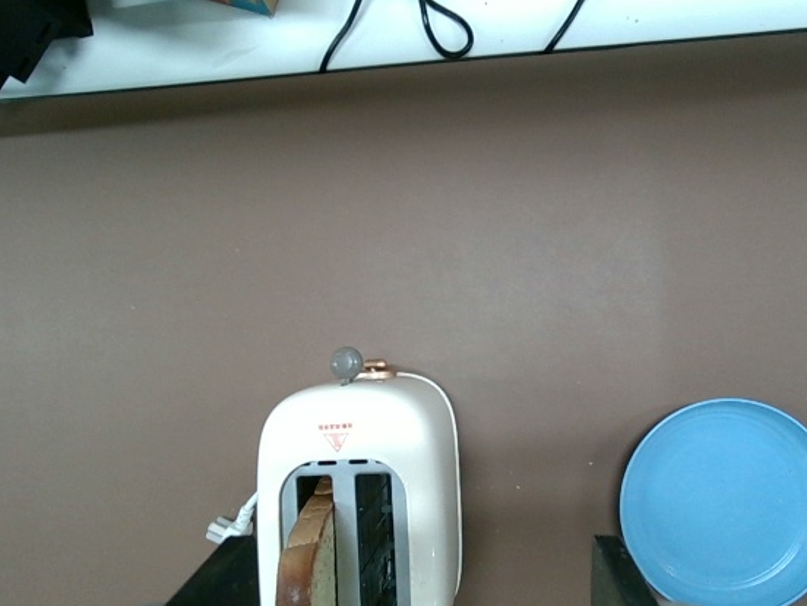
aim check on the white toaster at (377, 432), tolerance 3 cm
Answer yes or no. no
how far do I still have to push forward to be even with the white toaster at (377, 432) 22.6 cm
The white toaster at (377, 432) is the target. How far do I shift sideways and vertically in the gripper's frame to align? 4.9 cm left and 2.6 cm down
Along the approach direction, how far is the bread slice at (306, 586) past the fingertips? 15.1 cm
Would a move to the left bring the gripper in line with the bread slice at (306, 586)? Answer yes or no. yes
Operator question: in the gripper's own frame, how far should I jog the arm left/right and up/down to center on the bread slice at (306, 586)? 7.9 cm left and 9.6 cm down
